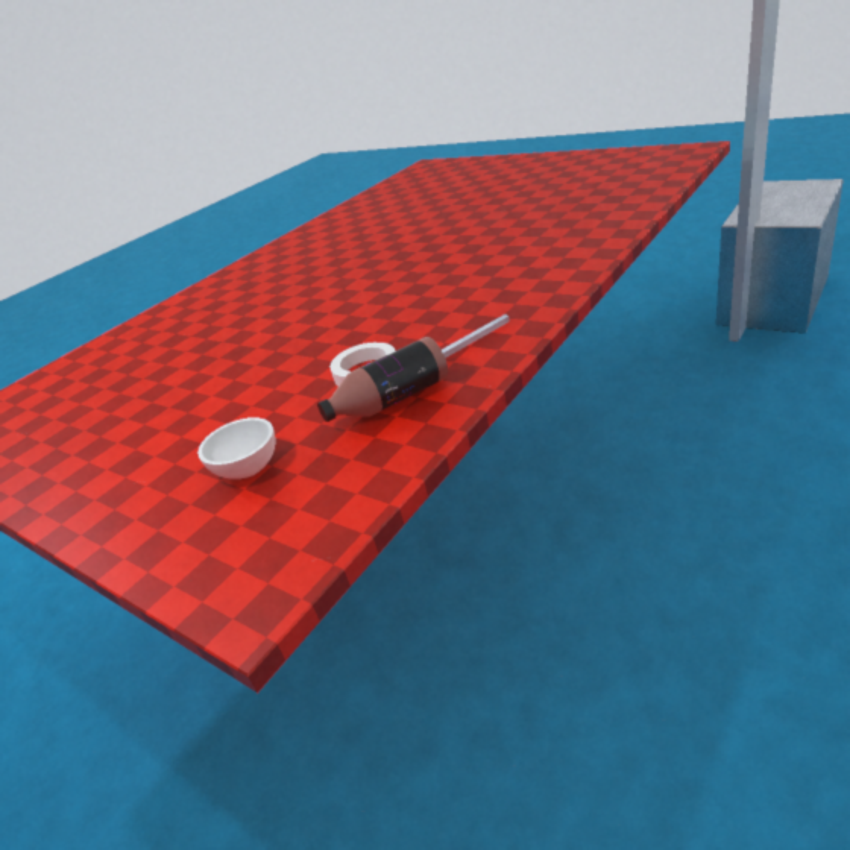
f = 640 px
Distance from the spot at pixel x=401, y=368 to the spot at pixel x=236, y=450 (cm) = 25.7
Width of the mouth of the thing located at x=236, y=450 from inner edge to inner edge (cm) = 9.2
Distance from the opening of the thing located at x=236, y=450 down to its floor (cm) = 4.0
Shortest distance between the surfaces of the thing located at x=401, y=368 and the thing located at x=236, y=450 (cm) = 7.0
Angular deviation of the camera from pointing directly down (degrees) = 56
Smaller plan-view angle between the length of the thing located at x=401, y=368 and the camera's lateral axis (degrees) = 32
